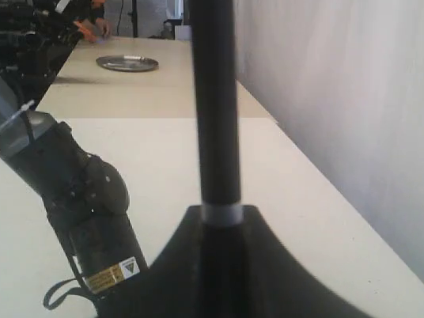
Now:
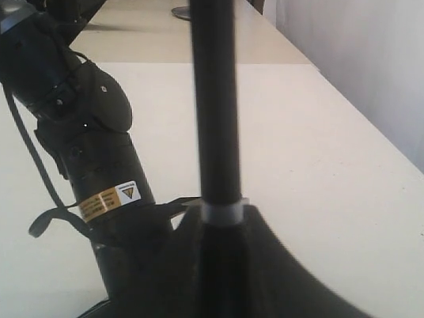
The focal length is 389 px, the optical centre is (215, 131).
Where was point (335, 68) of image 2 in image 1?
[291, 120]
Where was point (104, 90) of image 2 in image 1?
[108, 180]
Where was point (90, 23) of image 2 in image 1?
[59, 75]
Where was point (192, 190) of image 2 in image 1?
hidden
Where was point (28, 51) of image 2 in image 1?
[49, 155]
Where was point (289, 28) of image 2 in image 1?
[248, 79]
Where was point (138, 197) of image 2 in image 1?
[138, 271]
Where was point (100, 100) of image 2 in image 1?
[105, 189]
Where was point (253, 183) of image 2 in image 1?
hidden
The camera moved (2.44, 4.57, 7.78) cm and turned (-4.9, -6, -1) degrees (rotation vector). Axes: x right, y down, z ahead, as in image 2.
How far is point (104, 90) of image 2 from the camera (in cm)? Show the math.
Match in image 1: (108, 180)
Lens distortion: small
Corrected for the turn = (108, 180) rotated by (4.9, 6, 1) degrees = (151, 144)
Shift in y = 144 - 90 = 54 px
Pixels from centre = 144 - 131 = 13 px
Depth = (focal length * move down - pixels from centre * move ahead) / shift = (389 * 4.57 - 13 * 7.78) / 54 = (1777.73 - 101.14) / 54 = 1676.59 / 54 = 31.0 cm
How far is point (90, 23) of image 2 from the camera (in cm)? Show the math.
Match in image 1: (59, 75)
Lens distortion: small
Corrected for the turn = (59, 75) rotated by (4.9, 6, 1) degrees = (104, 41)
Shift in y = 41 - 23 = 18 px
Pixels from centre = 41 - 131 = -90 px
Depth = (focal length * move down - pixels from centre * move ahead) / shift = (389 * 4.57 - (-90) * 7.78) / 18 = (1777.73 - (-700.2)) / 18 = 2477.93 / 18 = 137.7 cm
